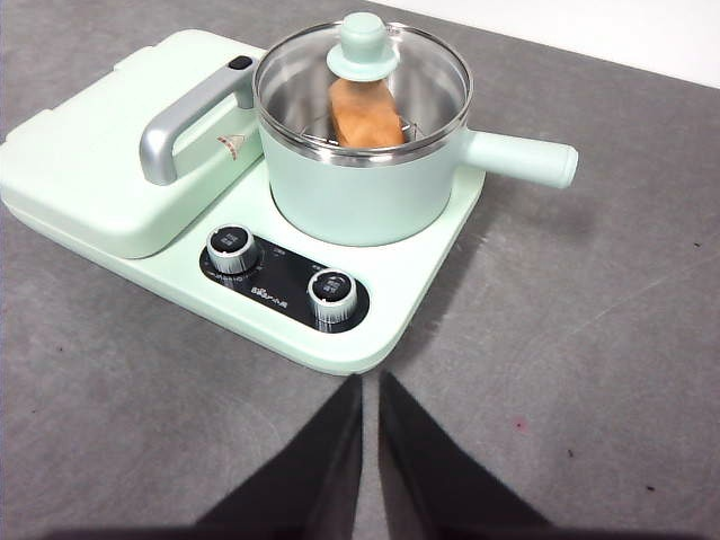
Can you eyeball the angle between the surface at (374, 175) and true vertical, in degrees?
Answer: around 2 deg
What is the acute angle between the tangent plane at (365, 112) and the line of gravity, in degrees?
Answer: around 58 deg
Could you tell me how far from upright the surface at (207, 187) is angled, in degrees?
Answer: around 12 deg
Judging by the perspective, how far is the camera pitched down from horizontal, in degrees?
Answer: around 52 deg
